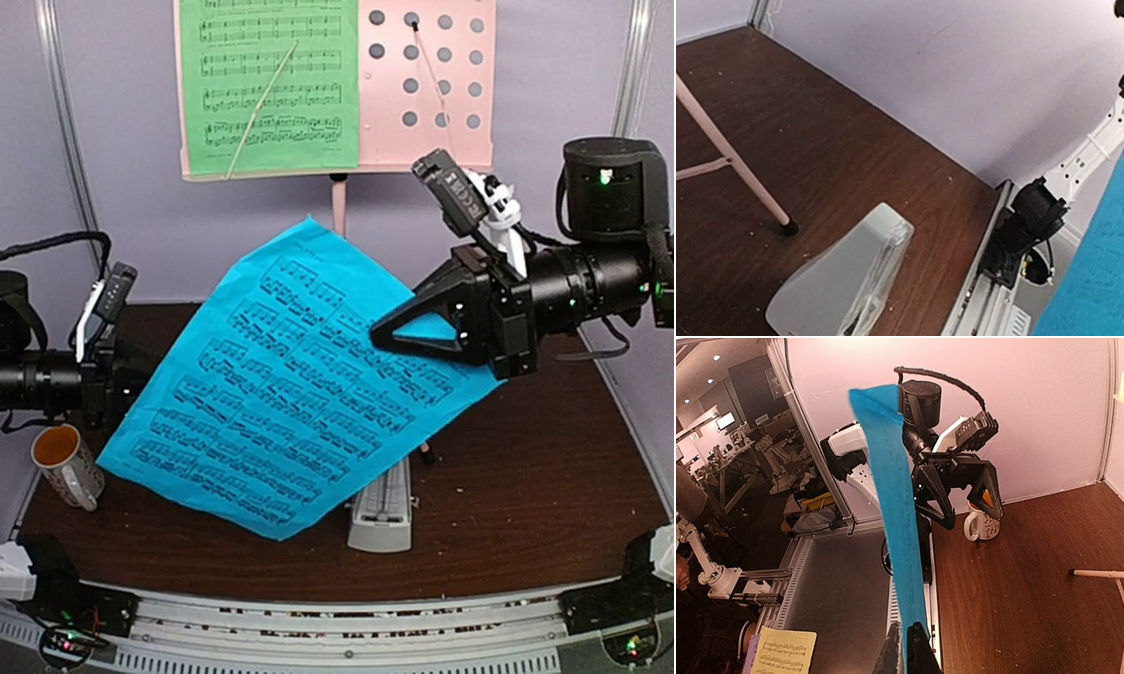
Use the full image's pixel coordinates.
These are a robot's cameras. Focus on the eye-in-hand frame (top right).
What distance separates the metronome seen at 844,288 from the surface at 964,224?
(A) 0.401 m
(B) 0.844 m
A
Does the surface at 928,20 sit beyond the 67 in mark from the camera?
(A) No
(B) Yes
A
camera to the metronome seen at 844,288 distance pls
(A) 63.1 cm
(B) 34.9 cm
B
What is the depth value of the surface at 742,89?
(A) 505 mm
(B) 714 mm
B
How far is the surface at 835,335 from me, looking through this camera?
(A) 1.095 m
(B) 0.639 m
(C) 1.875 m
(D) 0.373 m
D
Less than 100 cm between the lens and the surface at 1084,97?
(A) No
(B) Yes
B
